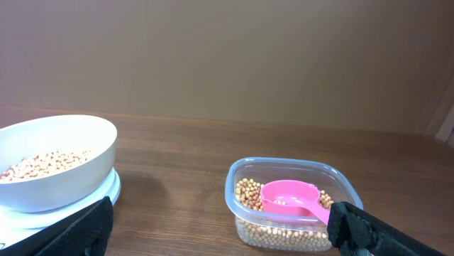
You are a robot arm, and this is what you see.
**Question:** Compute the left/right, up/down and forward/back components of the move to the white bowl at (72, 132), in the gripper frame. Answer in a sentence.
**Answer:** You'd move 0.247 meters left, 0.088 meters down and 0.257 meters forward.

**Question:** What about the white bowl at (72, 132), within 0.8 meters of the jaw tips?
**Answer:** yes

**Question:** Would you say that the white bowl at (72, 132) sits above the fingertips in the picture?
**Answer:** Yes.

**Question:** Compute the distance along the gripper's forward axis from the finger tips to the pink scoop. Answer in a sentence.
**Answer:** That'd be 0.183 meters.

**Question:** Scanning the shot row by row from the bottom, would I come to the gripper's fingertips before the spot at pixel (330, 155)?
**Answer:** Yes.

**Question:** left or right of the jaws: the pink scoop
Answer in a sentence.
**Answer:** The answer is right.

